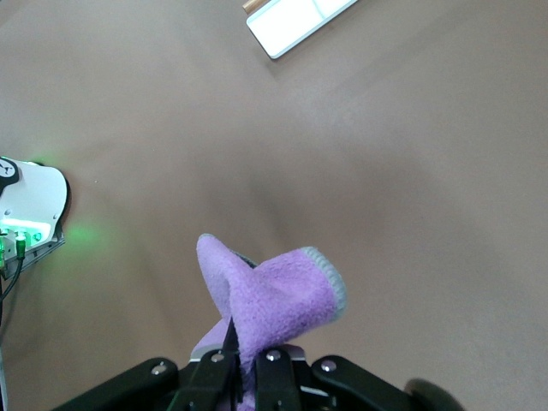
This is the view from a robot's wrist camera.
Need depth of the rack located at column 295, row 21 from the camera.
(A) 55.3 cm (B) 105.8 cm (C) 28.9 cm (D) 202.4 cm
(A) 55.3 cm
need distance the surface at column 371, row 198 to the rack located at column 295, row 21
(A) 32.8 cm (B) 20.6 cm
(A) 32.8 cm
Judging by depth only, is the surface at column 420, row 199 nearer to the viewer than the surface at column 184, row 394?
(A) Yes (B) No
(B) No
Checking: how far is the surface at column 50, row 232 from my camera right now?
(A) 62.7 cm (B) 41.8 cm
(A) 62.7 cm
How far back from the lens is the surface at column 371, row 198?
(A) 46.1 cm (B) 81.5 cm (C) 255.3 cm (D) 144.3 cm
(A) 46.1 cm
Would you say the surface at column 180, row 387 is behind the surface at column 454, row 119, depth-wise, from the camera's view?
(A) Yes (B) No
(B) No
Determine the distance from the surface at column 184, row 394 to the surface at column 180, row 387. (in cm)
1.2 cm
